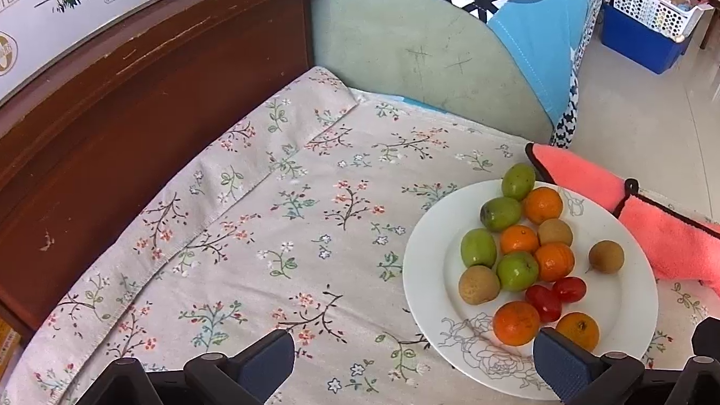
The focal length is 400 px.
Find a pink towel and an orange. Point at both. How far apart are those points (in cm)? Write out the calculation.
Pink towel: pixel (683, 247), depth ≈ 30.2 cm
Orange: pixel (514, 325), depth ≈ 24.8 cm
Offset across the image ≈ 18.4 cm
Depth offset = 30.2 - 24.8 = 5.4 cm
Total distance = √(offset across the image² + depth offset²) = √(18.4² + 5.4²) = 19.2 cm
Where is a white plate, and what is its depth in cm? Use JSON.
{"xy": [621, 303], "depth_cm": 28.2}
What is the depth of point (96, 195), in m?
0.242
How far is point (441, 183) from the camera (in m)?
0.380
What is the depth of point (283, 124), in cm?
39.1
